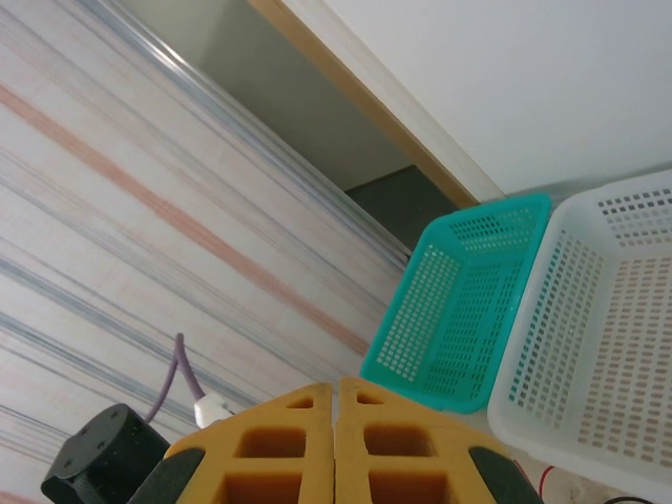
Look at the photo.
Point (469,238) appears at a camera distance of 783mm.
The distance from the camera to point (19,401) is 655mm.
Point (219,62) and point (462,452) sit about 3583mm from each other.
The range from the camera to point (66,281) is 702mm.
